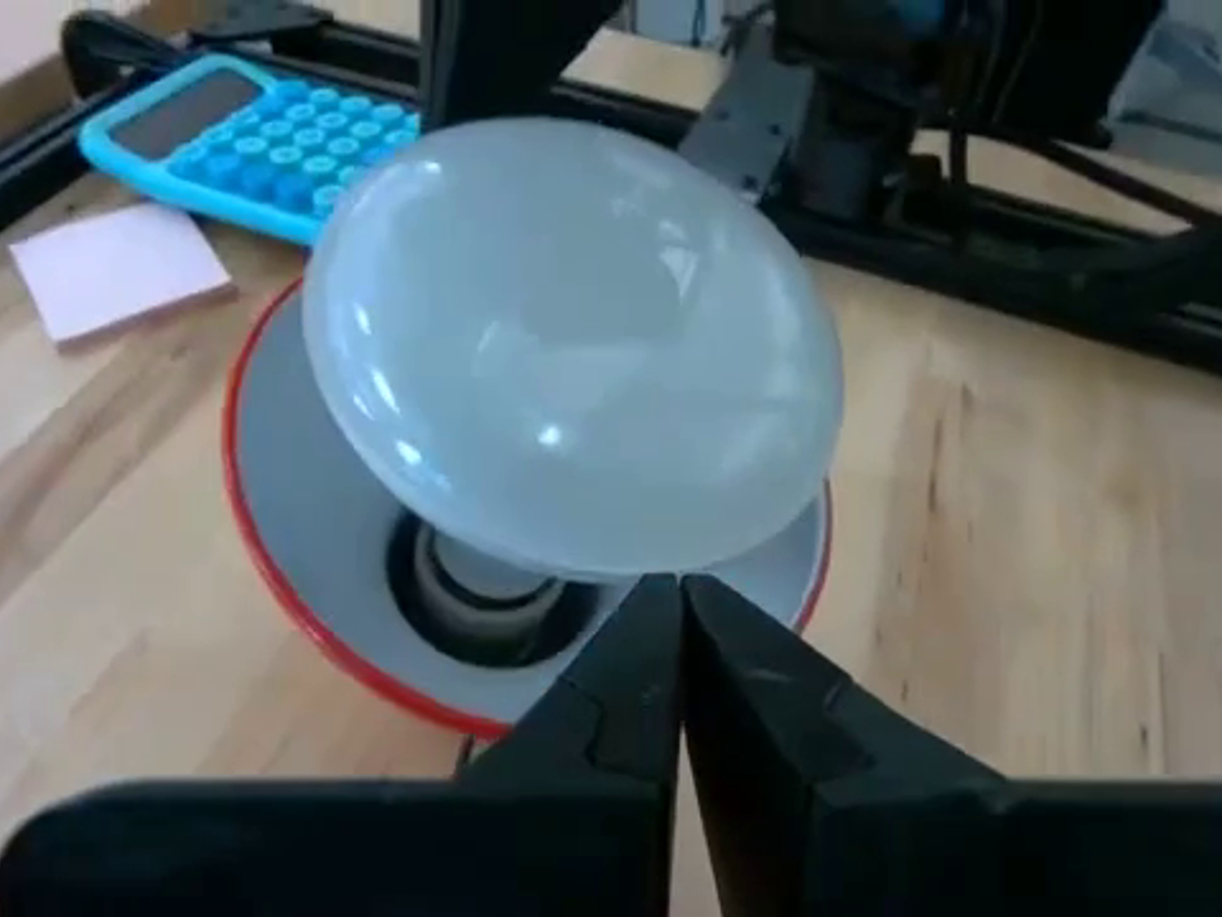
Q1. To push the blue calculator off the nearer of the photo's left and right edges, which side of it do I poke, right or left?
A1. Right

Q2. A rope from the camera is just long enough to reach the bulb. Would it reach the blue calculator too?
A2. No

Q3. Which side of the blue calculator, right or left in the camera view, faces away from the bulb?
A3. Left

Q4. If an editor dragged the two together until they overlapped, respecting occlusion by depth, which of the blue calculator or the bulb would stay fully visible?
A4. The bulb

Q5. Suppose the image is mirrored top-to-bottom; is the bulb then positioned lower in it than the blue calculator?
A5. No

